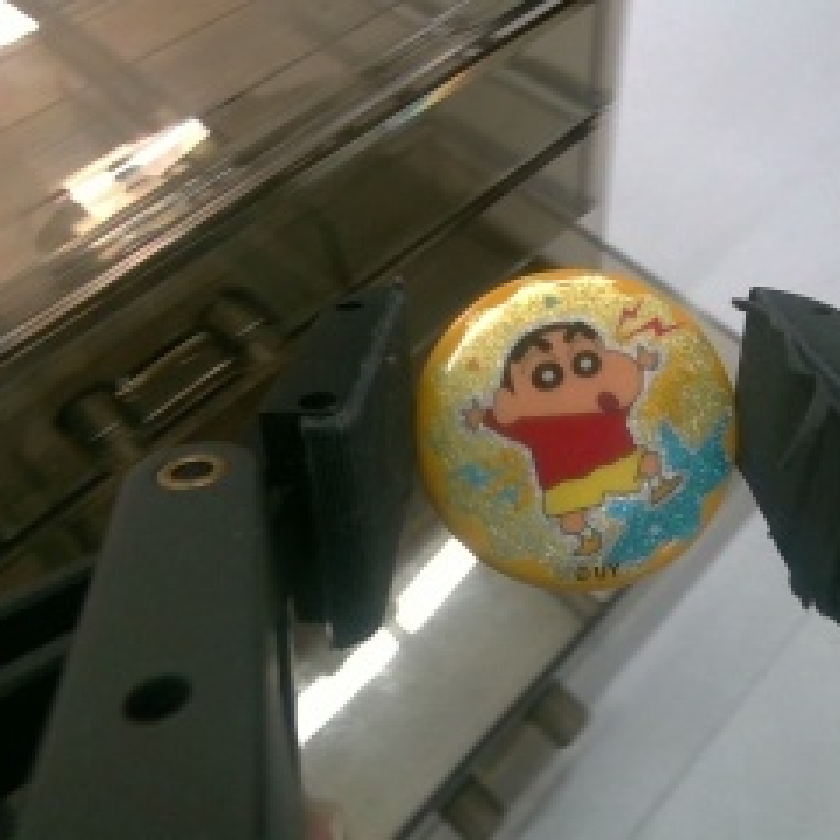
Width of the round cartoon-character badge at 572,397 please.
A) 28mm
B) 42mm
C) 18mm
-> B
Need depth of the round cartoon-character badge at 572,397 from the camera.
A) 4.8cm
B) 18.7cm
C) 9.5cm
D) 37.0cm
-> C
